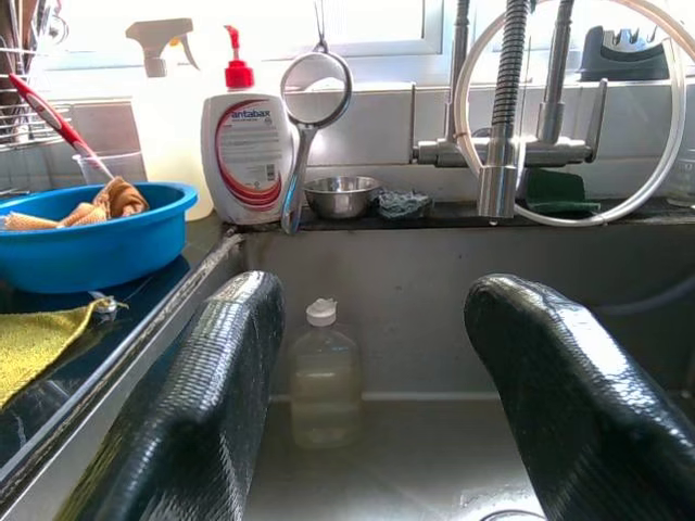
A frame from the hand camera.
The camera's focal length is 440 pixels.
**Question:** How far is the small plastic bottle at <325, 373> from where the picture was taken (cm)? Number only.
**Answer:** 45.9

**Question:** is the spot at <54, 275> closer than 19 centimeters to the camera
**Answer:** No

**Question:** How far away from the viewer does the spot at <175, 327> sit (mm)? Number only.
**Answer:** 304

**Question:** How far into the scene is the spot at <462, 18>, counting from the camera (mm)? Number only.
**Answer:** 419

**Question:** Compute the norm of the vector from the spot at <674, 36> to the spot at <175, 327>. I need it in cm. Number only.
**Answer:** 50.2

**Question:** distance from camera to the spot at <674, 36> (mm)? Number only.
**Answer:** 396

